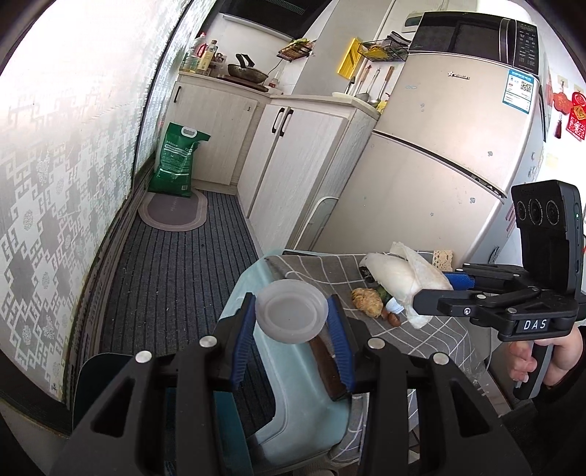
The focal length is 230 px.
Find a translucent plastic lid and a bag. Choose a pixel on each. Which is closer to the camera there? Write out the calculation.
Translucent plastic lid: pixel (291, 311), depth ~ 11.1 cm
Bag: pixel (406, 278), depth ~ 13.7 cm
Comparison: 11.1 < 13.7
Closer: translucent plastic lid
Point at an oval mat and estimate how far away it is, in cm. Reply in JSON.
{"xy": [172, 212], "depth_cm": 104.4}
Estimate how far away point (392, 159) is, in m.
0.482
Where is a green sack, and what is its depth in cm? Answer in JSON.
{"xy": [175, 161], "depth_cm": 111.3}
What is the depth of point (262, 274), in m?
0.268
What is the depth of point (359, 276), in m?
0.294
